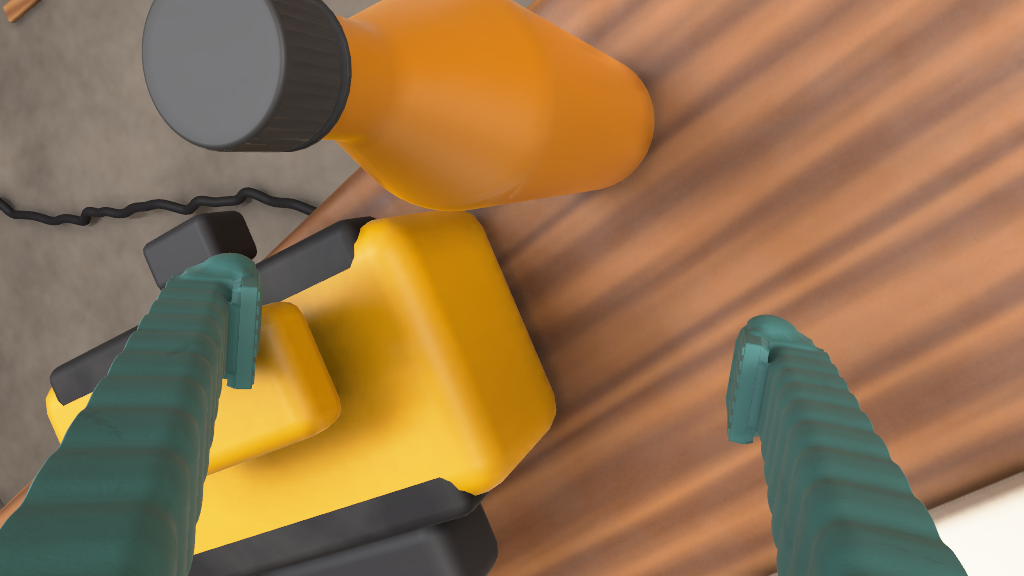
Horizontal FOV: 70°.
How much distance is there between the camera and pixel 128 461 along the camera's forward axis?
11.7 centimetres

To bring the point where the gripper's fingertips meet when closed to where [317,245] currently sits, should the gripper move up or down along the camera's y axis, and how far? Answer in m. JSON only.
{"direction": "up", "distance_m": 0.041}

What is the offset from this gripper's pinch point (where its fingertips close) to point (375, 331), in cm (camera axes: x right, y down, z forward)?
(-5.7, -0.2, 3.0)

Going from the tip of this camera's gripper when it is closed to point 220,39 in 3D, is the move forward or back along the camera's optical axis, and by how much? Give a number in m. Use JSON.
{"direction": "back", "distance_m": 0.170}

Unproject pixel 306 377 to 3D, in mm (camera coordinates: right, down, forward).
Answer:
(-86, 38, 305)

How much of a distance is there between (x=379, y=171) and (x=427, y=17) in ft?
0.14

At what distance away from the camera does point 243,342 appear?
0.845 feet

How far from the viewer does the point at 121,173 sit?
1571 mm

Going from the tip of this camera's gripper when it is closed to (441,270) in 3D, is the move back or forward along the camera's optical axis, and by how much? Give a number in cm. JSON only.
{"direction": "forward", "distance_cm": 4.4}

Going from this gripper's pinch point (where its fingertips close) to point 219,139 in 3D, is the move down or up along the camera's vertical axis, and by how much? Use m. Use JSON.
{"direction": "up", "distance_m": 0.049}

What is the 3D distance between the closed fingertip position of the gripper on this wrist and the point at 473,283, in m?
0.07

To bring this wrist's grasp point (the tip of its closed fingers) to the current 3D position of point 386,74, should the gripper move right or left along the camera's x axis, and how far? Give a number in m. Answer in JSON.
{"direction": "left", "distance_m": 0.023}

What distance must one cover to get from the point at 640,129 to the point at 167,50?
0.24 m

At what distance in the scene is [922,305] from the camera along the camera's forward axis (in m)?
0.35

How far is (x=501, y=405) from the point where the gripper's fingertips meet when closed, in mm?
59

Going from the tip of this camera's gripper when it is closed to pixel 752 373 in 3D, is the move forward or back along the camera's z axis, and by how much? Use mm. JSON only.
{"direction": "back", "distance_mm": 39}

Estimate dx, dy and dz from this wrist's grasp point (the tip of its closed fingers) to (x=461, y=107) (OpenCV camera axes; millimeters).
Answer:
(-8, -68, -114)

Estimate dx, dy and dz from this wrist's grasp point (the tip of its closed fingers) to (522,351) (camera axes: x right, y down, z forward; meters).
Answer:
(0.011, 0.013, 0.091)

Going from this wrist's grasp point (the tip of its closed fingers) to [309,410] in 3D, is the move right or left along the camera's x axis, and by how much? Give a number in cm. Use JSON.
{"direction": "left", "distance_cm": 7.9}
